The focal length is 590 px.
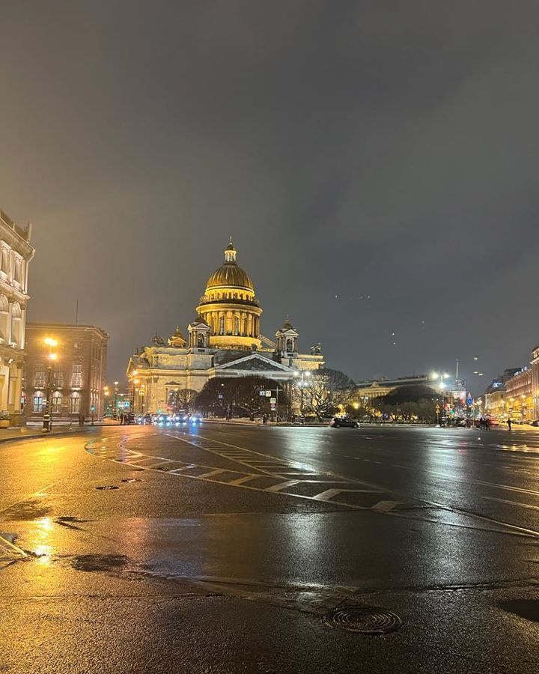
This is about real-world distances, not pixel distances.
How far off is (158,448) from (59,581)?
844 inches

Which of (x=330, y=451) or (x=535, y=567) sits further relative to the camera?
(x=330, y=451)

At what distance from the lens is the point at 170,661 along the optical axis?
14.2 ft

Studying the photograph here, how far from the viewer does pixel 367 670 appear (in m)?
4.22

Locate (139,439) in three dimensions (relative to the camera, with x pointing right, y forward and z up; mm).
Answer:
(-7849, 35875, -6220)

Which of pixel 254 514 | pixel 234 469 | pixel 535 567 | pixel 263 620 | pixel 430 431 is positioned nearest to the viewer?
pixel 263 620

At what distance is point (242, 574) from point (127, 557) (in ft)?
5.36

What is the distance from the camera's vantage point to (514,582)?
6395mm

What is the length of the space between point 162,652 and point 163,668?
249 millimetres

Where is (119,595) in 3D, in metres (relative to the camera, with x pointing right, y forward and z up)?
(-1.47, 5.82, -2.54)

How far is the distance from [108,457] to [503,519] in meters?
15.7

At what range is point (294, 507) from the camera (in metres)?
11.2

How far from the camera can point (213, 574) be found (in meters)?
6.59

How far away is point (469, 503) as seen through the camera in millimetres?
12008

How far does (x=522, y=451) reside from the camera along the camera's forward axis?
99.4 ft

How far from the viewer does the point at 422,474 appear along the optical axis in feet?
57.8

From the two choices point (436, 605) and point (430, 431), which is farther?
point (430, 431)

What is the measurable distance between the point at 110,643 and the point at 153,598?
111 cm

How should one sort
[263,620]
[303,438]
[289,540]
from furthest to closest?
[303,438], [289,540], [263,620]

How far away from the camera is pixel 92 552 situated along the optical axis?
25.1ft

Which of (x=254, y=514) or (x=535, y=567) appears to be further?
(x=254, y=514)

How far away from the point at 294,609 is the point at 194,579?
56.6 inches

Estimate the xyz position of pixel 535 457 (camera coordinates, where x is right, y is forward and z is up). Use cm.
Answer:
(1162, 2592, -528)
